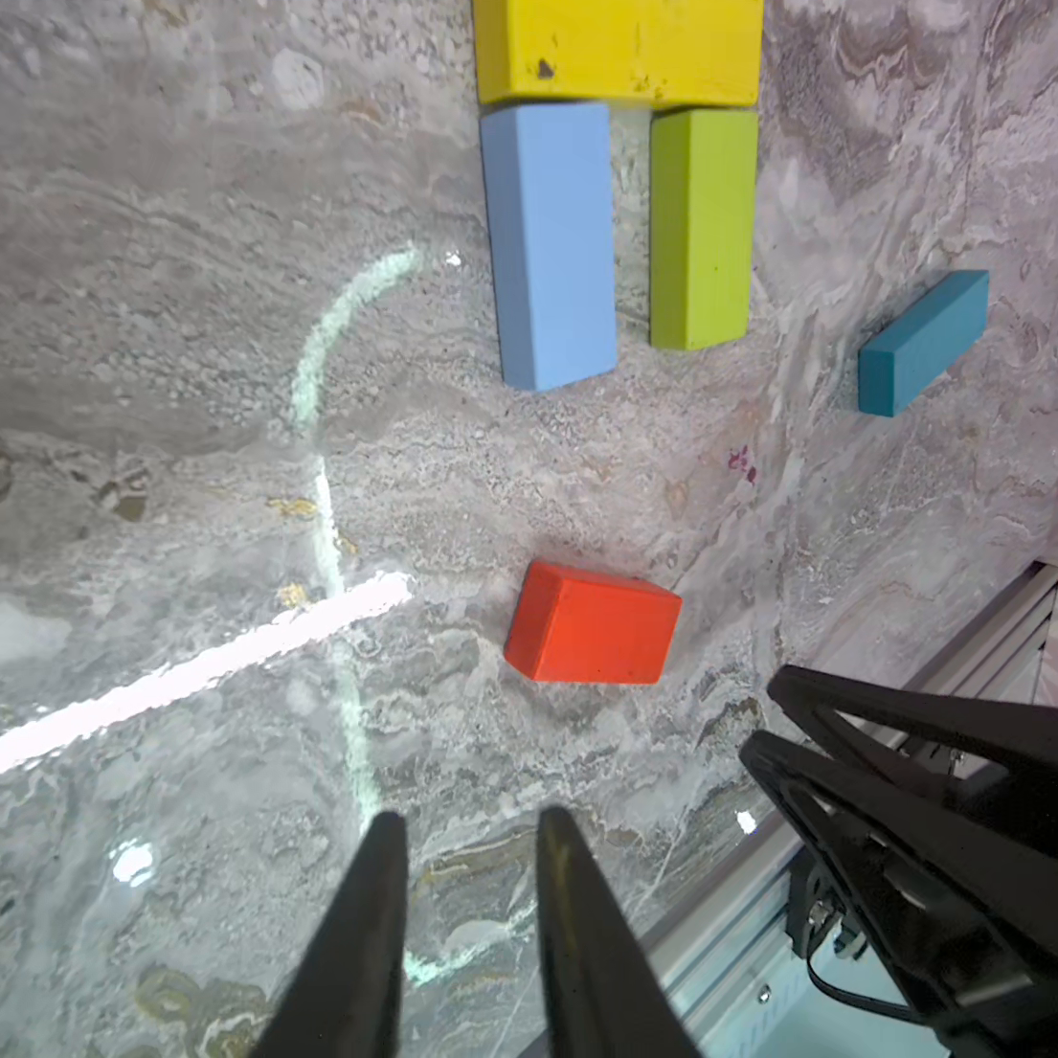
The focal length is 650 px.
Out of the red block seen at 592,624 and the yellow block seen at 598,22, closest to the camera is the yellow block.
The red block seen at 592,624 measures 3.2 cm across.
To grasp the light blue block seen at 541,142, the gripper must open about 3.1 cm.
